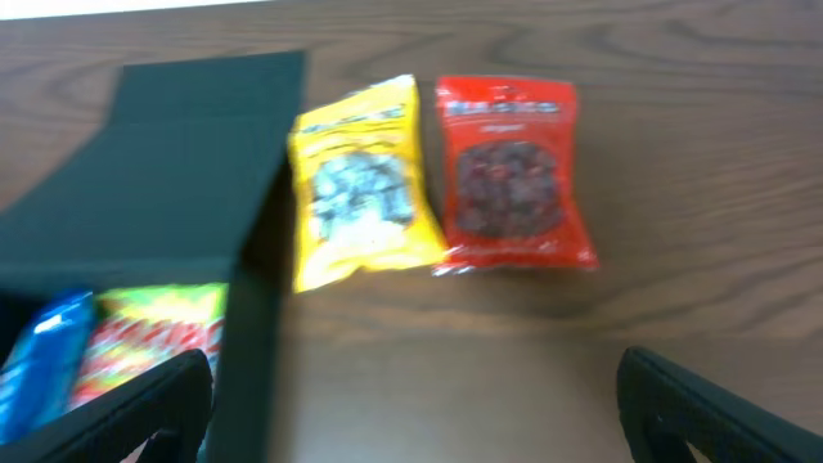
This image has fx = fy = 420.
Input: Which side of the yellow packet at 367,225, right or left in the image, would need padding to protect it from a sideways knock against the red packet at 512,223?
Output: right
Input: For a vector drawn from the red packet at 512,223 to the yellow packet at 367,225 in image coordinates, does its horizontal component point right or left?
Output: left
